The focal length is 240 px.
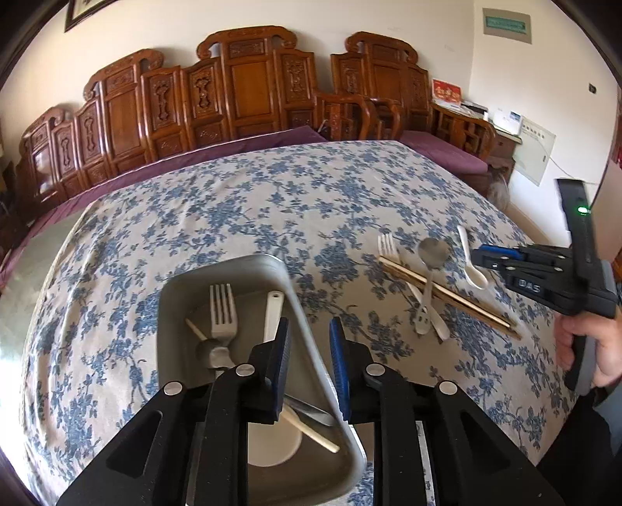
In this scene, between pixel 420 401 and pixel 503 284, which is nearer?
pixel 420 401

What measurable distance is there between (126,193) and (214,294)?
50.0cm

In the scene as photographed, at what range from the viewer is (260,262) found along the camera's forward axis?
0.225 meters

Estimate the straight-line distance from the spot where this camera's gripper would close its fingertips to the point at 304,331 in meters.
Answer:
0.067

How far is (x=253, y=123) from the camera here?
1.048 meters

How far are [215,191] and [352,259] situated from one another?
30.3cm

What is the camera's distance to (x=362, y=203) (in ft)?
1.259

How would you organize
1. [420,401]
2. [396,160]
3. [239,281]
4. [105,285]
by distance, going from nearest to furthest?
1. [420,401]
2. [239,281]
3. [105,285]
4. [396,160]

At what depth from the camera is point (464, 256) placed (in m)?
0.302

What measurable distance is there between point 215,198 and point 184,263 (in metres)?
0.171

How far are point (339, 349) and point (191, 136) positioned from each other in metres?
1.283

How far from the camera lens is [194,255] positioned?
0.302 meters

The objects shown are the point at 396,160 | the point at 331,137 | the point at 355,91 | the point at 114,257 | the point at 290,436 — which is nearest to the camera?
the point at 290,436

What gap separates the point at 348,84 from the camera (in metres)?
1.058

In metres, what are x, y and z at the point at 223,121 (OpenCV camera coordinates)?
(-0.442, -0.726, 0.995)

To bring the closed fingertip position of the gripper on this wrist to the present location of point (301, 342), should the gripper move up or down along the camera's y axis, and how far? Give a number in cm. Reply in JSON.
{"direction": "down", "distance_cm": 3.8}

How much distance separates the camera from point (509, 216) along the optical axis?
130.4 cm

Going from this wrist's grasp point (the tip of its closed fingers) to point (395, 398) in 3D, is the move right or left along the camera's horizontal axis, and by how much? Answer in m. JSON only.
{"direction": "right", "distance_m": 0.026}

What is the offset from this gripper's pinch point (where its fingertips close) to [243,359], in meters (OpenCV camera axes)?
(-0.061, 0.052, 0.072)

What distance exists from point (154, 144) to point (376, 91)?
127.7 centimetres

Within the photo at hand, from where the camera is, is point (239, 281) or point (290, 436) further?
point (239, 281)

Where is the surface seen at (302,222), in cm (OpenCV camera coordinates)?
(-1.2, -6.3, 35.0)

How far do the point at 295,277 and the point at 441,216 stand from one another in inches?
11.21

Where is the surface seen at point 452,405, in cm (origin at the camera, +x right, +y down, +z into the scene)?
(4.4, 4.4, 5.5)

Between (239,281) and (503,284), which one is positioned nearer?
(239,281)

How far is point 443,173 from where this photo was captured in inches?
20.27

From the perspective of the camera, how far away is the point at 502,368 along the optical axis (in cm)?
18.0
